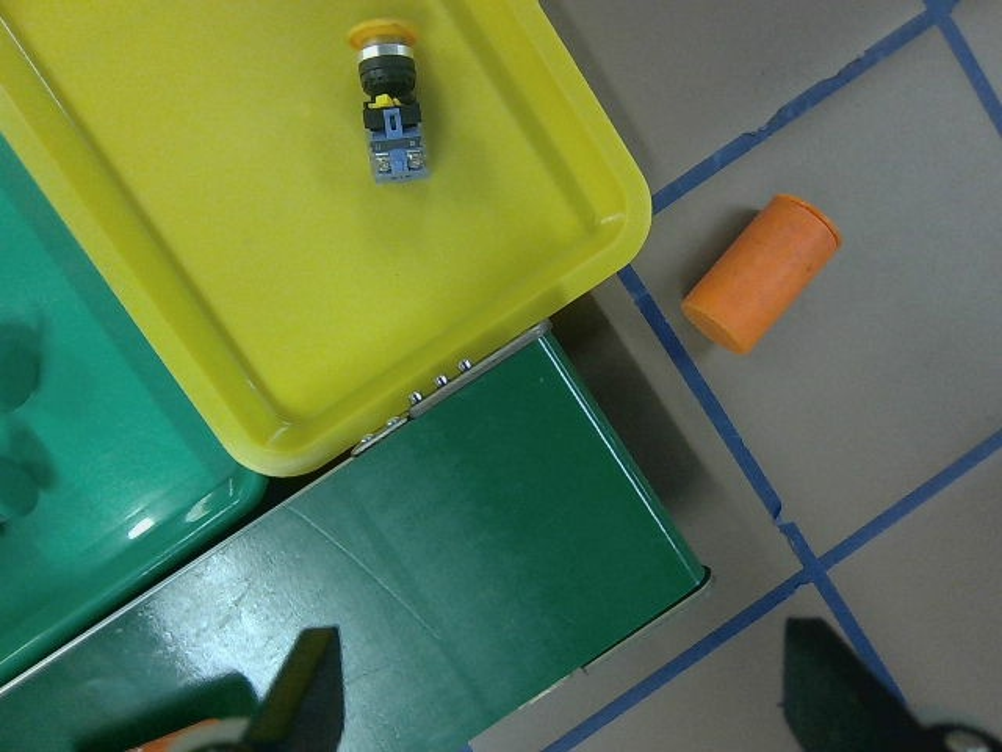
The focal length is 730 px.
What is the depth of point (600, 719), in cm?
44.4
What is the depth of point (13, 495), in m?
0.378
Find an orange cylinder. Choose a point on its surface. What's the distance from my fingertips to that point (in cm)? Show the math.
Where the fingertips would meet: pixel (557, 638), depth ≈ 16.0 cm
Orange cylinder: pixel (780, 251), depth ≈ 38.6 cm
Ahead = object depth − fingertip depth = 38.6 − 16.0 = 22.6 cm
Right of the fingertips ≈ 13.5 cm
Down from the fingertips ≈ -12.4 cm
Total distance = √(ahead² + right² + down²) = √(22.6² + 13.5² + (-12.4)²) = 29.1 cm
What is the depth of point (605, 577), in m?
0.359
